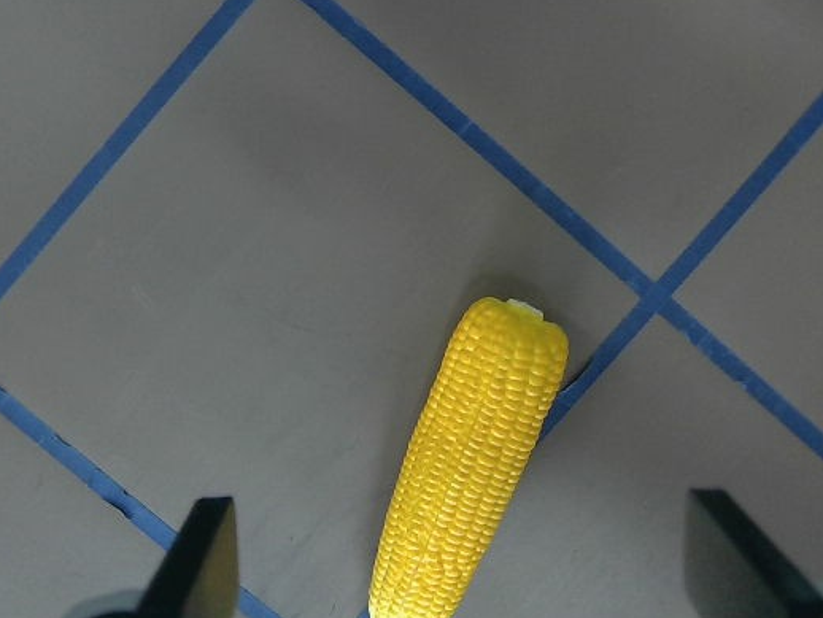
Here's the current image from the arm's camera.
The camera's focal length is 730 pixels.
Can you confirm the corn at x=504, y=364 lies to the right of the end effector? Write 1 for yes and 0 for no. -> 1
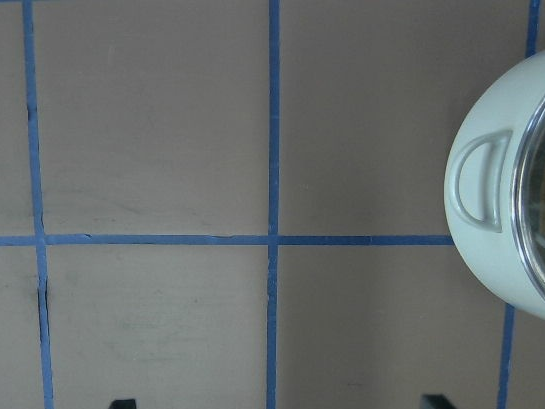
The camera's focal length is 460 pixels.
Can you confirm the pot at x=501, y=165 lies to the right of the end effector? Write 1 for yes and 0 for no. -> 1
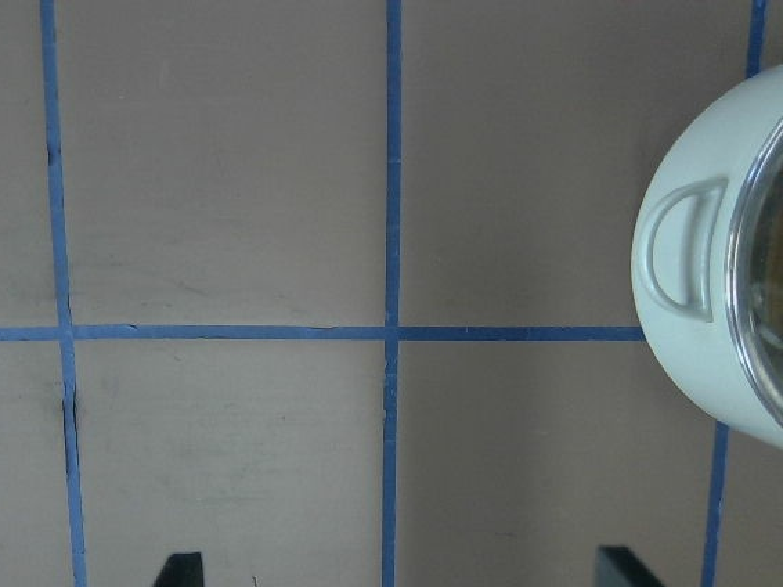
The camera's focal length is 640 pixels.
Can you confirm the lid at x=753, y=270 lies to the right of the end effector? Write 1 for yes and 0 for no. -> 1
